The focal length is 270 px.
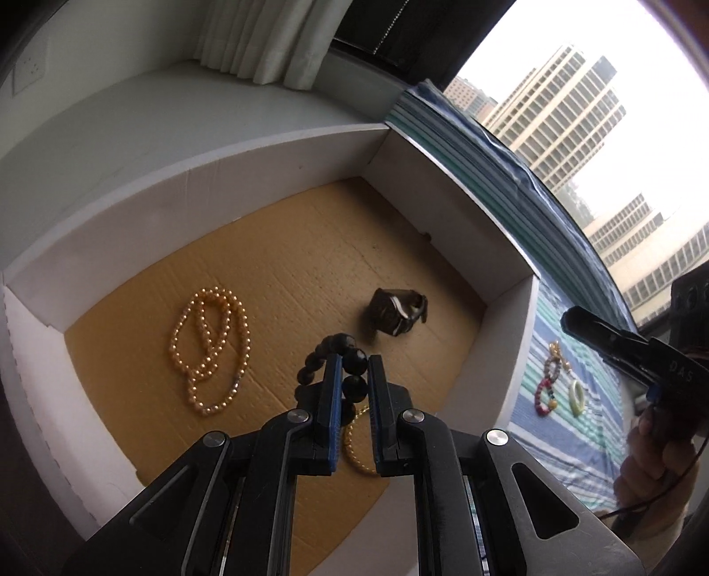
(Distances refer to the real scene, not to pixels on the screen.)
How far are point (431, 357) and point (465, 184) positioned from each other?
458 millimetres

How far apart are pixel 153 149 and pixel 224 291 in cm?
26.9

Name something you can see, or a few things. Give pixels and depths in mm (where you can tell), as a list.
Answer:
- gold bangle (355, 448)
- pearl necklace (208, 346)
- dark watch (397, 310): 251 mm
- white box (457, 213): 344 mm
- black bead bracelet (355, 361)

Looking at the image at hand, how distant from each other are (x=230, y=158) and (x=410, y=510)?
0.990 feet

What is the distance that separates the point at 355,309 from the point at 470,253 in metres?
0.198

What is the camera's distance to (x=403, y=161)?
349 mm

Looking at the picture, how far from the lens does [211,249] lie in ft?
0.783

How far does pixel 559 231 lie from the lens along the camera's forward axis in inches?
21.37

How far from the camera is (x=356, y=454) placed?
0.204 m

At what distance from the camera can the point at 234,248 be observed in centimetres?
25.1

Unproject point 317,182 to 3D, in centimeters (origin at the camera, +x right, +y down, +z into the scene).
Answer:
(-4.5, -14.6, 33.8)

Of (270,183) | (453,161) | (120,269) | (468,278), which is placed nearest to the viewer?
(120,269)

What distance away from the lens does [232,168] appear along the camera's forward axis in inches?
7.74

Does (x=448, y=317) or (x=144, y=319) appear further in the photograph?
(x=448, y=317)

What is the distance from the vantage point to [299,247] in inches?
11.26

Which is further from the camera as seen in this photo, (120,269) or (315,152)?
(315,152)

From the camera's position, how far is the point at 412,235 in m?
0.381

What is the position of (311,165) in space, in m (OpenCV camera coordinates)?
(-0.046, -0.148, 0.291)
